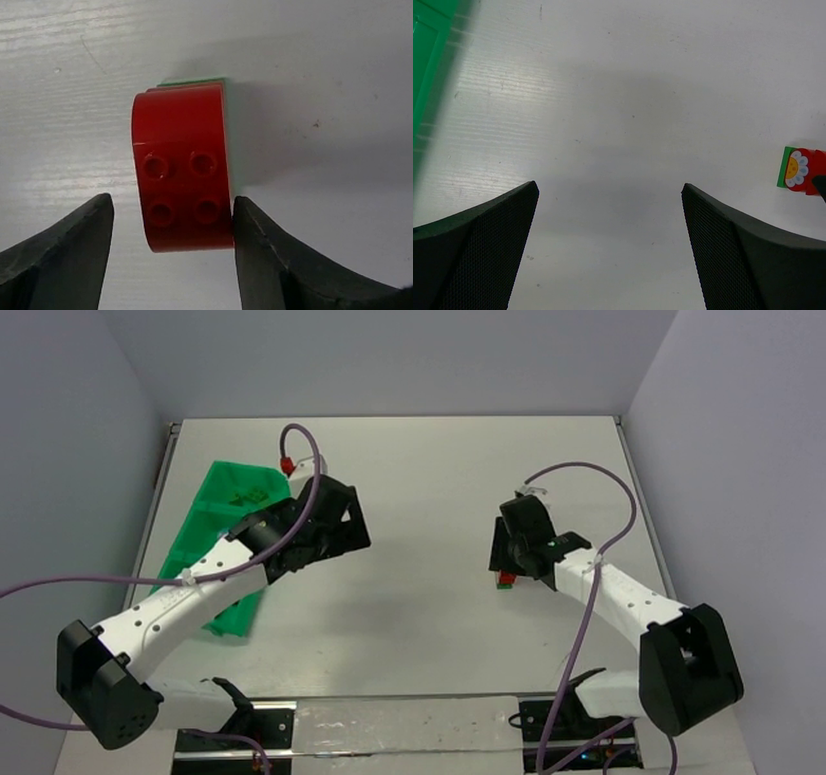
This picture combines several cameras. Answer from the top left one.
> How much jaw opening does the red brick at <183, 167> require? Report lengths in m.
Around 0.032 m.
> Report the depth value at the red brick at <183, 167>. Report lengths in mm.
Around 144 mm.
